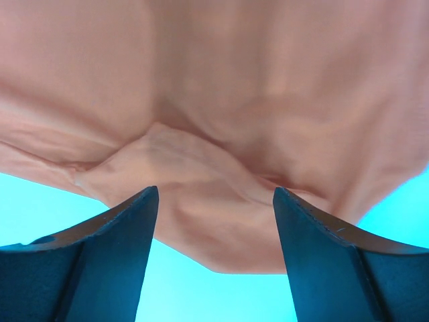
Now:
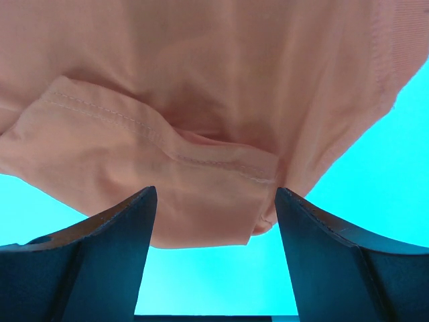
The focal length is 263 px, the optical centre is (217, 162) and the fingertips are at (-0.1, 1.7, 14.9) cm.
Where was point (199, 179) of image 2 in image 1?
[260, 215]
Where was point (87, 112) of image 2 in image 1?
[175, 152]
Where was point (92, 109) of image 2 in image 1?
[179, 151]
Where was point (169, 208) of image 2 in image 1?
[231, 238]
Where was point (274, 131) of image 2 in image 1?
[329, 182]
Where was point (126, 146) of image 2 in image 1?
[201, 183]
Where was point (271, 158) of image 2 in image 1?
[323, 202]
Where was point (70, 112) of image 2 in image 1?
[160, 151]
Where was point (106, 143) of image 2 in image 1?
[185, 180]
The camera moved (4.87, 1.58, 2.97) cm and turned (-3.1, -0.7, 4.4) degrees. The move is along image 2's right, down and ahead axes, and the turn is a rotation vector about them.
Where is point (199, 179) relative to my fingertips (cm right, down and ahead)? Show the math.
Same point in image 1: (260, 215)
Lens distortion: small
With the camera's turn undone = (260, 215) rotated by (3.1, 0.7, -4.4) degrees = (266, 197)
Shift in x = 266 - 199 = 67 px
Pixels from centre = 266 - 217 = 49 px
Depth = (focal length * move right - pixels from centre * move ahead) / shift = (263 * 4.87 - 49 * 2.97) / 67 = (1280.81 - 145.53) / 67 = 1135.28 / 67 = 16.9 cm
Right of the camera = (x - centre x) * depth / focal length = (199 - 217) * 16.9 / 263 = -1.2 cm
Down from the camera = (y - centre y) * depth / focal length = (179 - 162) * 16.9 / 263 = 1.1 cm
Offset = (right, down, depth) - fingertips = (-1.2, 1.1, 16.9) - (-0.1, 1.7, 14.9) = (-1.1, -0.6, 2.0) cm
Would the fingertips close on that exact spot? no
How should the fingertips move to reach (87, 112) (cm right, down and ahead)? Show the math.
Same point in image 1: (175, 152)
Lens distortion: small
With the camera's turn undone = (175, 152) rotated by (3.1, 0.7, -4.4) degrees = (177, 141)
Shift in x = 177 - 87 = 90 px
Pixels from centre = 177 - 217 = -40 px
Depth = (focal length * move right - pixels from centre * move ahead) / shift = (263 * 4.87 - (-40) * 2.97) / 90 = (1280.81 - (-118.8)) / 90 = 1399.61 / 90 = 15.6 cm
Right of the camera = (x - centre x) * depth / focal length = (87 - 217) * 15.6 / 263 = -7.7 cm
Down from the camera = (y - centre y) * depth / focal length = (112 - 162) * 15.6 / 263 = -3.0 cm
Offset = (right, down, depth) - fingertips = (-7.7, -3.0, 15.6) - (-0.1, 1.7, 14.9) = (-7.6, -4.7, 0.7) cm
Would the fingertips close on that exact spot? no
